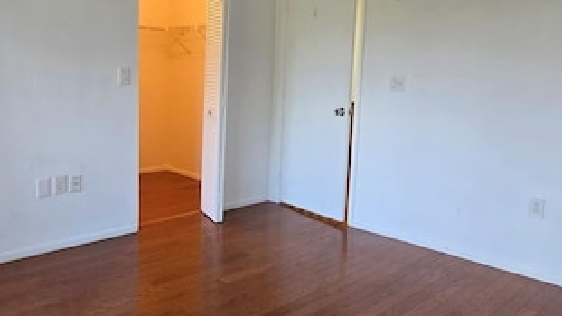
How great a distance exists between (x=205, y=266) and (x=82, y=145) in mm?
1158

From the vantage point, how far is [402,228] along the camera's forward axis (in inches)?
147

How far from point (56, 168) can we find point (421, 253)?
2.53 m

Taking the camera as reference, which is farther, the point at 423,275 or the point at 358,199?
the point at 358,199

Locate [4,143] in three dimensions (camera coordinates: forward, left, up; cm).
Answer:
(282, 168, 9)

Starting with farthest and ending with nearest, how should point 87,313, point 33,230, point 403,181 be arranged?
1. point 403,181
2. point 33,230
3. point 87,313

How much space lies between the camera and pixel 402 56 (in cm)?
357

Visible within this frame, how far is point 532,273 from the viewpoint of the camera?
10.4 feet

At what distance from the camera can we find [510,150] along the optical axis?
3177 millimetres

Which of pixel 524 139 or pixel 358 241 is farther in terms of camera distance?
pixel 358 241

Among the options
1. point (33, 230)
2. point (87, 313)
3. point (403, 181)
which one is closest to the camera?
point (87, 313)

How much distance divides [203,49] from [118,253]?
2.69 m

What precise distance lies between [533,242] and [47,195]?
307 cm

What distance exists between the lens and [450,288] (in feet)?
9.77

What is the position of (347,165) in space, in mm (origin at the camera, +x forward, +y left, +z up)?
(4010, -526, -48)

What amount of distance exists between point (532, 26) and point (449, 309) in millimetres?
1732

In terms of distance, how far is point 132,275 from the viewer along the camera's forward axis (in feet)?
9.49

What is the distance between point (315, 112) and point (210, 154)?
0.98m

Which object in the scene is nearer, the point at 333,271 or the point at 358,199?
the point at 333,271

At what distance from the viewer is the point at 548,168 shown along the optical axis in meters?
3.05

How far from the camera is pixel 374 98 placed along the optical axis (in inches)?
148

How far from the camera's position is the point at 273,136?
4.53 metres

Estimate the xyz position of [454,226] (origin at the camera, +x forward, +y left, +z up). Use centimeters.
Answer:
(347, -117, -46)
